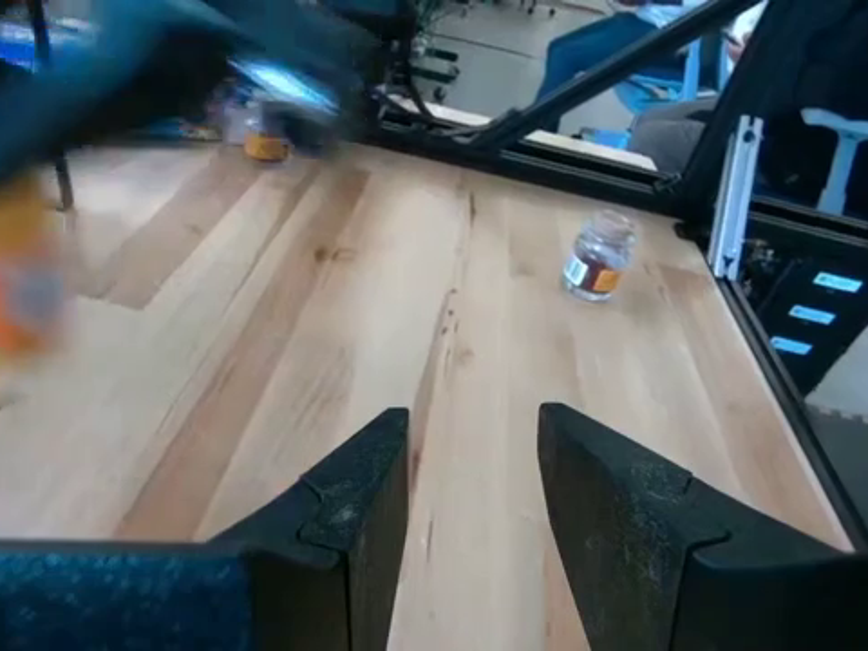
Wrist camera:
The distance separating the jar located at x=604, y=243 from the fingertips is 14 inches.
